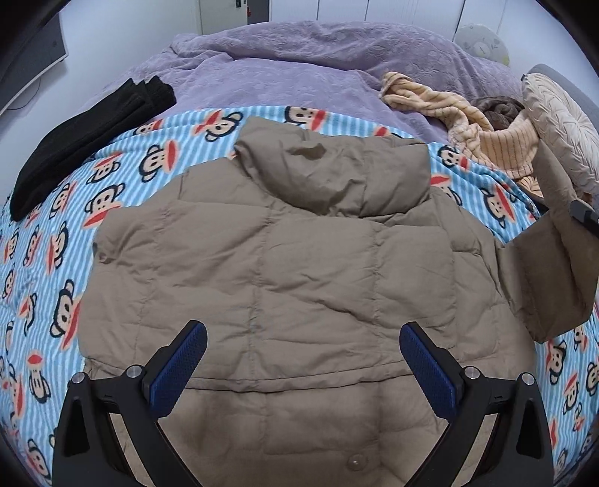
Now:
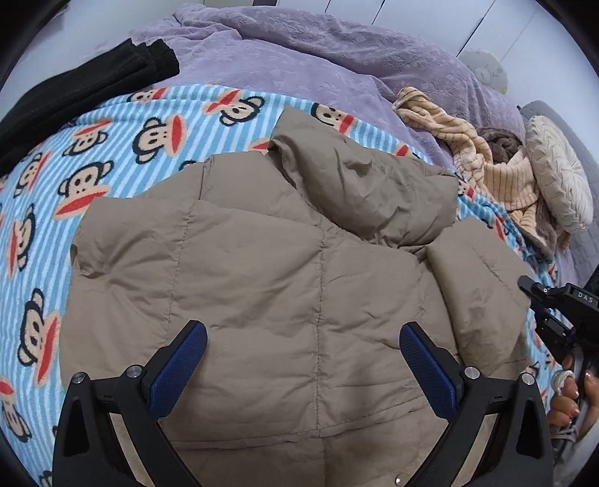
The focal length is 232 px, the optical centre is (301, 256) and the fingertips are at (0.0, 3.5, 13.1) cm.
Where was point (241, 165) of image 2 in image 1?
[209, 170]
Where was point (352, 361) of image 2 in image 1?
[285, 317]
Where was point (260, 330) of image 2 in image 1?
[208, 288]
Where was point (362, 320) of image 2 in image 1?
[299, 281]
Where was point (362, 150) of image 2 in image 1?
[323, 138]
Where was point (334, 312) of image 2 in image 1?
[270, 274]
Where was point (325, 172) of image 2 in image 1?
[271, 161]
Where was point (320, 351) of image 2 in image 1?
[257, 307]
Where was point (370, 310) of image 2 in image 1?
[308, 273]
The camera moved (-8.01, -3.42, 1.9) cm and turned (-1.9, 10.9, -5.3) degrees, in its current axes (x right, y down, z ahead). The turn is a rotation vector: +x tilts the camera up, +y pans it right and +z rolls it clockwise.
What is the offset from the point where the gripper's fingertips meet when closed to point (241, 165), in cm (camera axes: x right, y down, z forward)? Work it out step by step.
Match in image 1: (209, 170)
Lens distortion: too large to triangulate
Estimated depth ~ 18.0 cm
Right of the camera ~ -5.1 cm
Down from the camera ~ -7.6 cm
Offset = (right, down, depth) - fingertips = (-5.1, -7.6, 18.0) - (0.0, 3.5, 13.1) = (-5.1, -11.1, 4.9) cm
Between the fingers? no
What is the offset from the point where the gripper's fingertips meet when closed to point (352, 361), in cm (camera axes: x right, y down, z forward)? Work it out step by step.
Match in image 1: (285, 317)
Lens distortion: small
Corrected for the turn = (285, 317) rotated by (1.9, -10.9, 5.3) degrees = (234, 307)
Parallax in x = 234 - 352 = -118 px
Pixels from centre = 234 - 301 = -67 px
Depth = (focal length * move right - pixels from centre * move ahead) / parallax = (232 * (-8.01) - (-67) * 1.9) / (-118) = (-1858.32 - (-127.3)) / (-118) = -1731.02 / (-118) = 14.7 cm
Right of the camera ~ 3.5 cm
Down from the camera ~ 7.3 cm
Offset = (right, down, depth) - fingertips = (3.5, 7.3, 14.7) - (0.0, 3.5, 13.1) = (3.5, 3.8, 1.6) cm
Between the fingers? no
